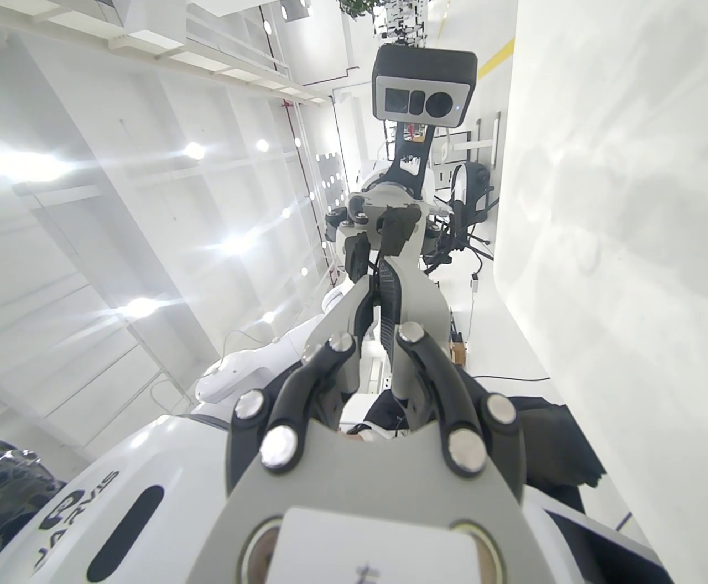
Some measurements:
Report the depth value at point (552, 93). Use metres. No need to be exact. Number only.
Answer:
0.3
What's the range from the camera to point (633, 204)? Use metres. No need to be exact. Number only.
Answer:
0.2
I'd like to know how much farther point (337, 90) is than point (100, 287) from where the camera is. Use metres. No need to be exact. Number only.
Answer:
2.5
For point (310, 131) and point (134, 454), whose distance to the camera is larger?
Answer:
point (310, 131)
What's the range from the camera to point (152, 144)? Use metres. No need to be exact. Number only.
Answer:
3.8
